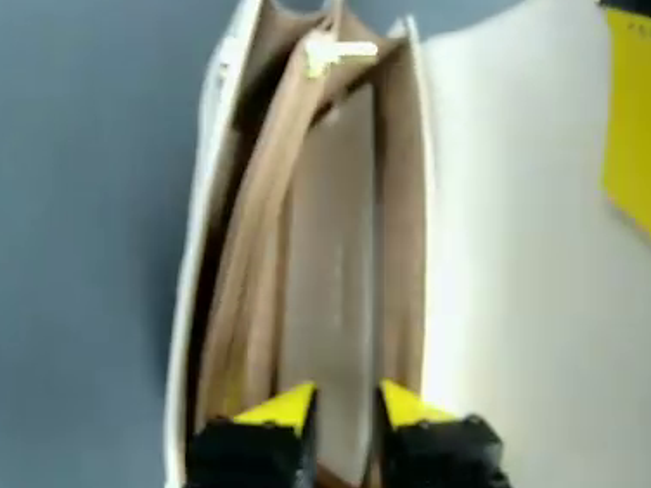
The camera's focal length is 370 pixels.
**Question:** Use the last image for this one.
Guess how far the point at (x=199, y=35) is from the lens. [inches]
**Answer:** 7.9 inches

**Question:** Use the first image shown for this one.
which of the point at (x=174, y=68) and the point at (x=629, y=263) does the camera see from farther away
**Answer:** the point at (x=174, y=68)

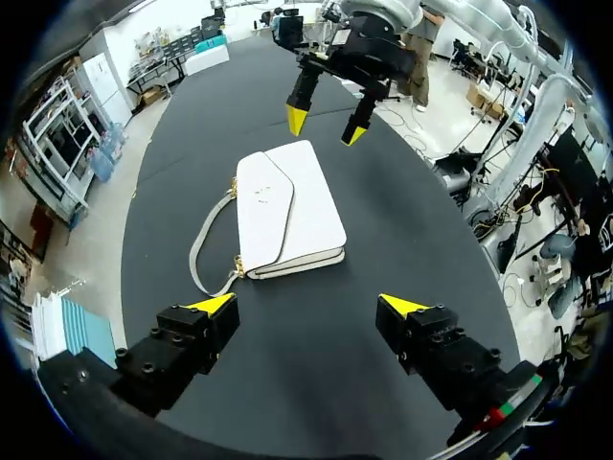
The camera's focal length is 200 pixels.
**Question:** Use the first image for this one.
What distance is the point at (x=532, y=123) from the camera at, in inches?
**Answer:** 3.4 inches

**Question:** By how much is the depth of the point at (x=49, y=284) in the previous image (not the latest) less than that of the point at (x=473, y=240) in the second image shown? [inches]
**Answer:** 4.8 inches

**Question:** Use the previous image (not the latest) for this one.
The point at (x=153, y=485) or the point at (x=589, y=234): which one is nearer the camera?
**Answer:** the point at (x=589, y=234)

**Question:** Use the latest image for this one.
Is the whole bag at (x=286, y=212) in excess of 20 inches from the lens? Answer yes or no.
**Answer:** no

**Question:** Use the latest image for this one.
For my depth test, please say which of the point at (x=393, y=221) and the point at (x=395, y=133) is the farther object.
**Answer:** the point at (x=395, y=133)

